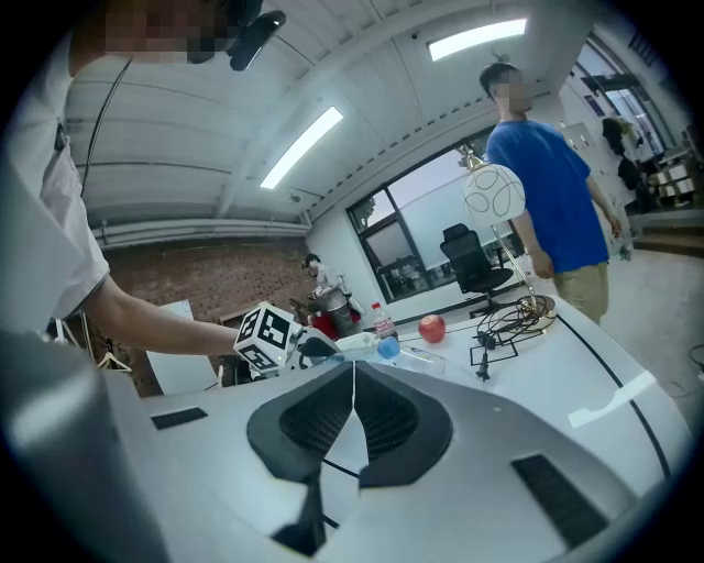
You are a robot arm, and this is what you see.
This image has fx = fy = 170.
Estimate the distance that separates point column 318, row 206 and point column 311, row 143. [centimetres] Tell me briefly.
Best guess: 190 cm.
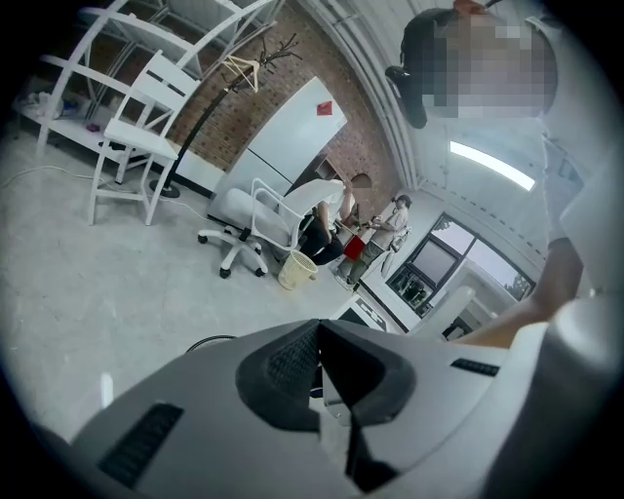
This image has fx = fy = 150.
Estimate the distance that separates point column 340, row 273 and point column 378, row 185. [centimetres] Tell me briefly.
Best guess: 197 cm.
